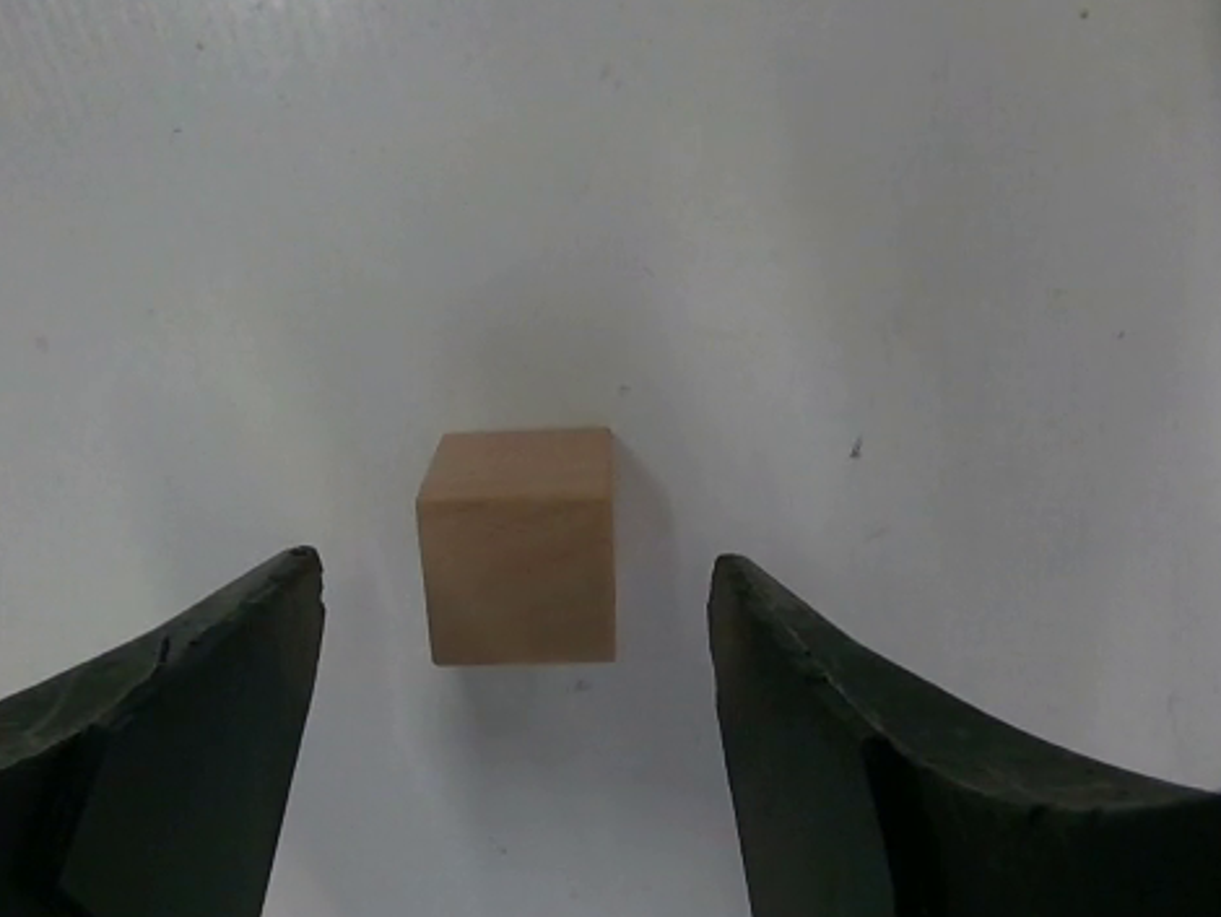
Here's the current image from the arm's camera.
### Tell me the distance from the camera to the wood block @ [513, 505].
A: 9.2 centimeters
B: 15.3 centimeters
B

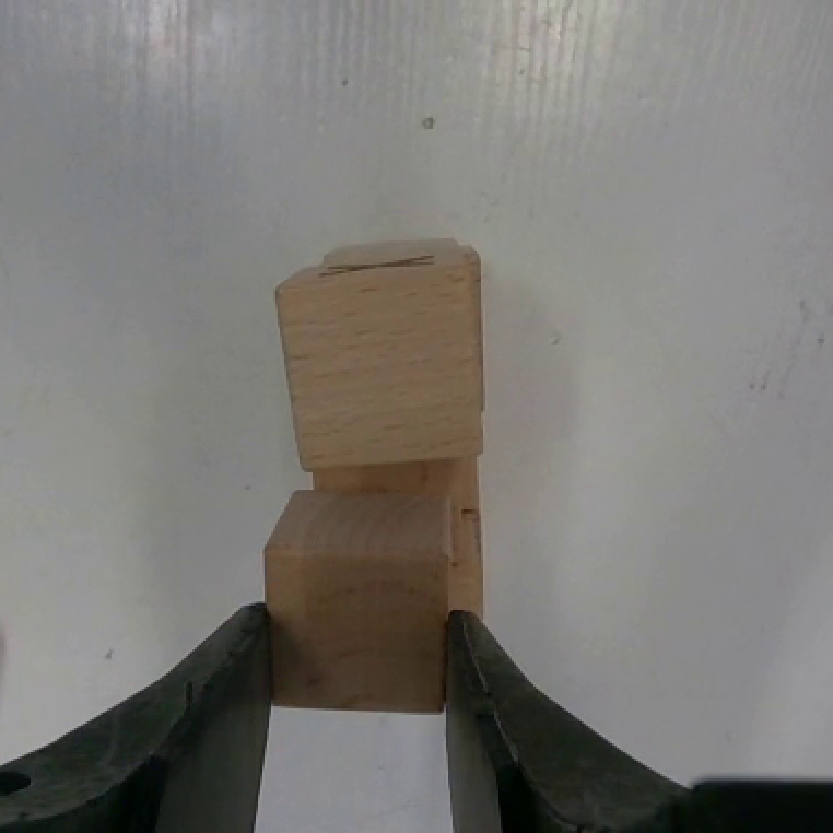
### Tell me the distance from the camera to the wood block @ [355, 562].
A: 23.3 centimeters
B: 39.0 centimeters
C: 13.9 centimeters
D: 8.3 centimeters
C

